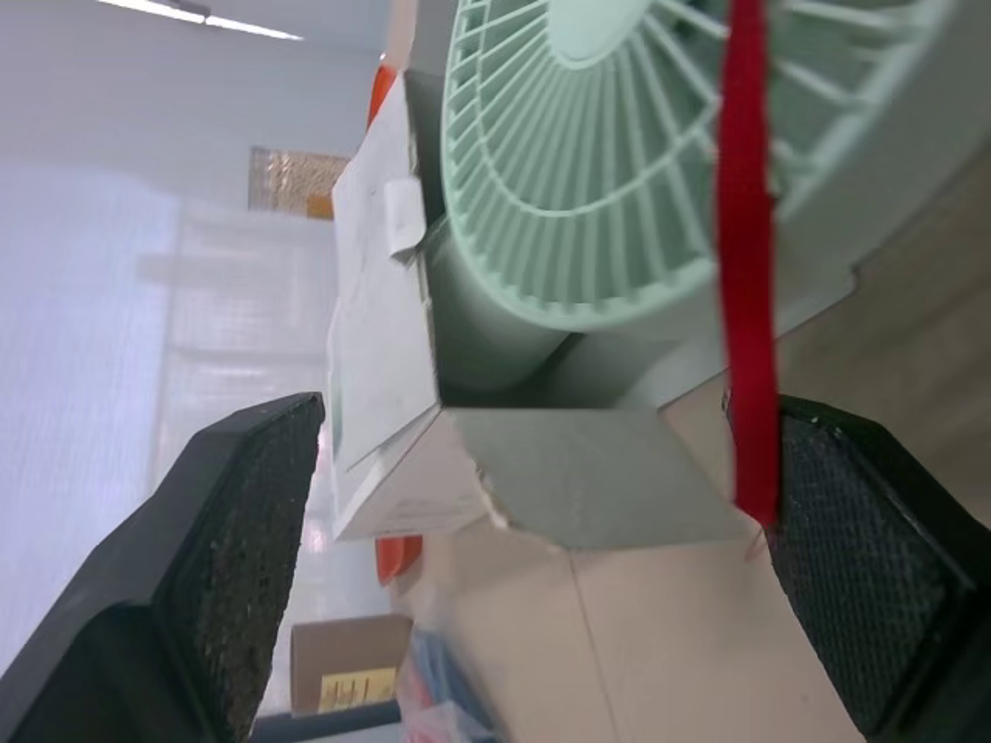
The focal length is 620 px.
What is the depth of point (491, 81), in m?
0.15
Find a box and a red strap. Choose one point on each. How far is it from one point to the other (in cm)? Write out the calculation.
Box: at (346, 661), depth ≈ 50.9 cm
Red strap: at (745, 208), depth ≈ 7.7 cm
Difference across the image ≈ 30.6 cm
Depth difference = 50.9 - 7.7 = 43.2 cm
Total distance = √(difference across the image² + depth difference²) = √(30.6² + 43.2²) = 52.9 cm
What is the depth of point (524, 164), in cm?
14.1
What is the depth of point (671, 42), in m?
0.10
